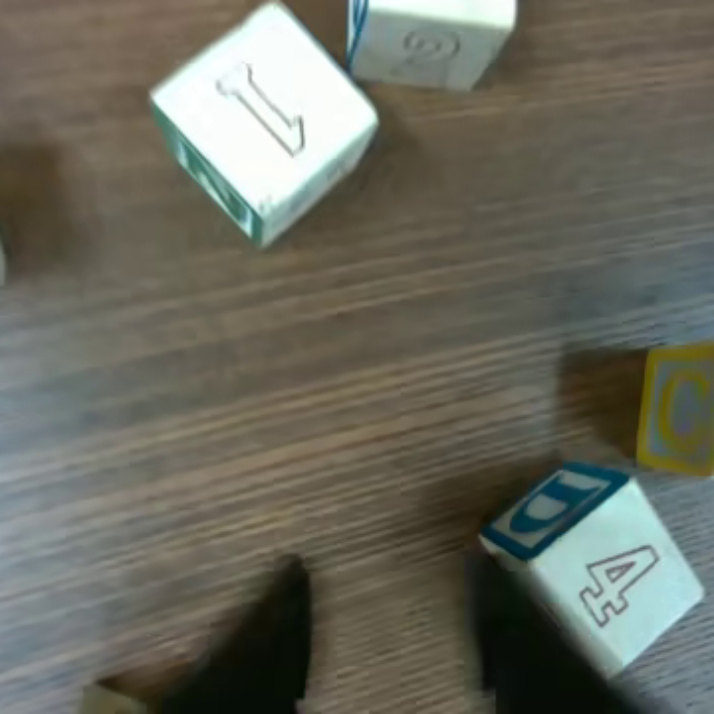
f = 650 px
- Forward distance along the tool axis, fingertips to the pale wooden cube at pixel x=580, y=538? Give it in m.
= 0.029
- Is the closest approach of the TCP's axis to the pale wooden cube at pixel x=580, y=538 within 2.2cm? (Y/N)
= N
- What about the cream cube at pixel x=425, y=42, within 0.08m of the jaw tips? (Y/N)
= N
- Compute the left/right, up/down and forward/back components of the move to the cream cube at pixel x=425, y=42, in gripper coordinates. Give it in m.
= right: 0.006, up: 0.073, forward: 0.080
